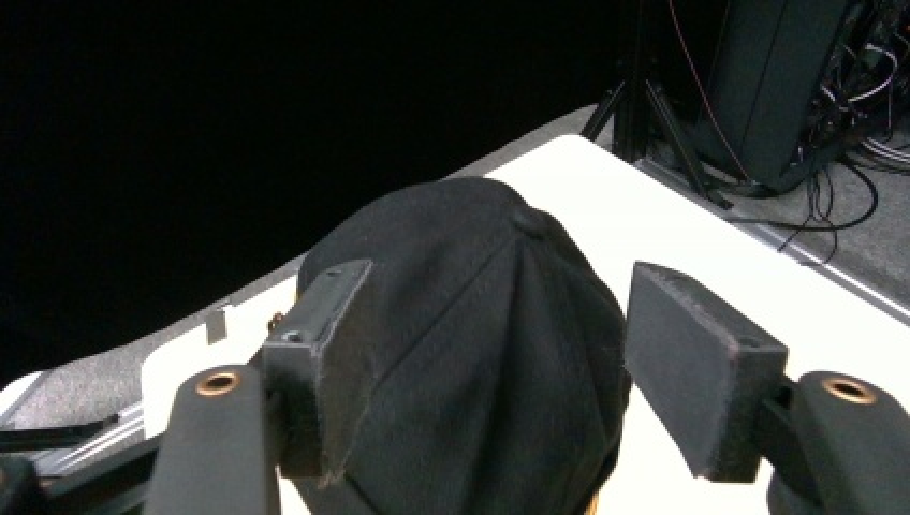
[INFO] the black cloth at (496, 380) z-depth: 15.9 centimeters
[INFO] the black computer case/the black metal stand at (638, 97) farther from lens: The black metal stand
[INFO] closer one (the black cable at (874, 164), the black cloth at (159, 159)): The black cloth
